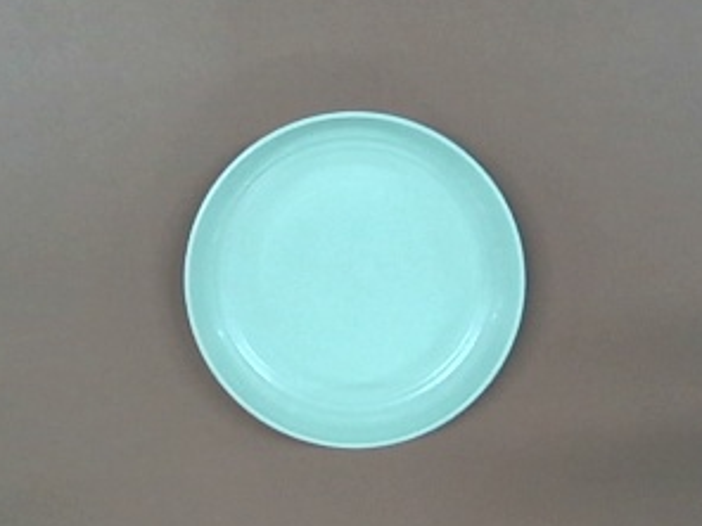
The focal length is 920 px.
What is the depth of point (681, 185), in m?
0.547
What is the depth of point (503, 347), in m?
0.543
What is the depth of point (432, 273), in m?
0.553
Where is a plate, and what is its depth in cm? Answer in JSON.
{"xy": [354, 273], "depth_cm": 55.4}
